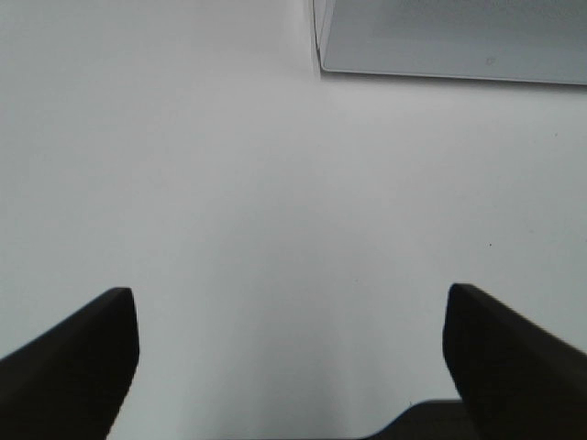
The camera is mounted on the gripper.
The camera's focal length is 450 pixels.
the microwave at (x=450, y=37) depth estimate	16.4 in
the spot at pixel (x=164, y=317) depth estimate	12.7 in
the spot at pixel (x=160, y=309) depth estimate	12.8 in
